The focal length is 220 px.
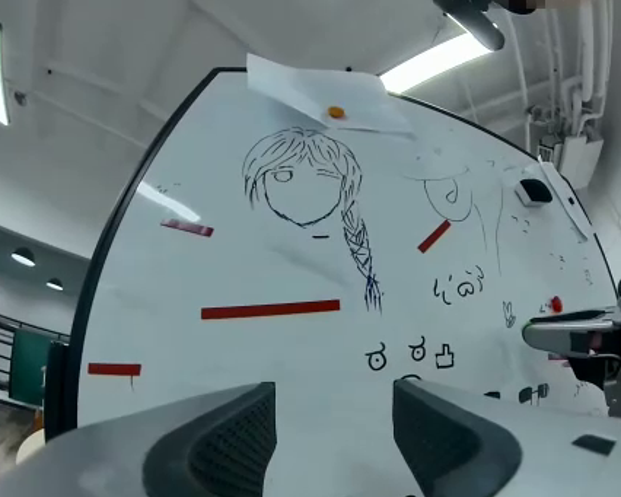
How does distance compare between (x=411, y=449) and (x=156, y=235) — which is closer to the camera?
(x=411, y=449)

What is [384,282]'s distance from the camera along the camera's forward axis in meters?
0.221

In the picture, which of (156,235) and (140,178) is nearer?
(156,235)

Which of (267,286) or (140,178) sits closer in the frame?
(267,286)

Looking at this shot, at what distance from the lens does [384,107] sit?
40.9 centimetres

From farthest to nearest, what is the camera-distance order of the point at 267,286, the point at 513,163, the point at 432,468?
1. the point at 513,163
2. the point at 267,286
3. the point at 432,468

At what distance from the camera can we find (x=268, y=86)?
0.327 meters

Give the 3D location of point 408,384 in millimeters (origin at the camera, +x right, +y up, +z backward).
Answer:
(42, -58, -78)

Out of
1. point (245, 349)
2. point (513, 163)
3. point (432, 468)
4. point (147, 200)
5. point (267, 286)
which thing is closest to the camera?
point (432, 468)

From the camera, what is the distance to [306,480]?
125mm

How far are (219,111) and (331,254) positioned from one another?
31.3 centimetres

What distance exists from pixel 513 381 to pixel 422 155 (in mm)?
373

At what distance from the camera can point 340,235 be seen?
9.58 inches

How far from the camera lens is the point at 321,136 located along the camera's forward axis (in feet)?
1.072

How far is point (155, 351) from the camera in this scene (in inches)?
6.51

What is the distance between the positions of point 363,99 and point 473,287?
0.410 metres

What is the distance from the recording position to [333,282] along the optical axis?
0.216 m

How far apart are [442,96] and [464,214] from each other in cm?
240.7

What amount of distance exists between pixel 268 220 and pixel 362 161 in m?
0.169

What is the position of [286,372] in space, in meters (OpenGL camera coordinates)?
(-0.022, -0.105, -0.170)

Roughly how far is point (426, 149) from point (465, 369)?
36.3 centimetres

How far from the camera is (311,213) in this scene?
0.253m

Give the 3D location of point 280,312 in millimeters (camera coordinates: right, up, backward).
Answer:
(-28, -58, -196)
